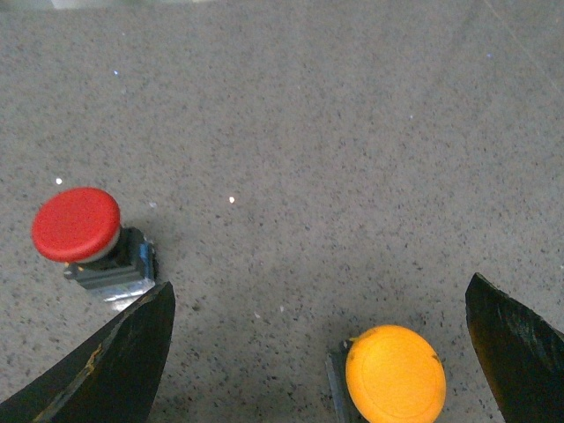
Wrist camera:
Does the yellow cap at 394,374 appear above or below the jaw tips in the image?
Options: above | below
below
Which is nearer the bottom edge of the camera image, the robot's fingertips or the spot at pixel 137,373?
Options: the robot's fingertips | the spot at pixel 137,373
the spot at pixel 137,373
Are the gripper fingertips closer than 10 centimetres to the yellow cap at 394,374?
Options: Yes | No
Yes
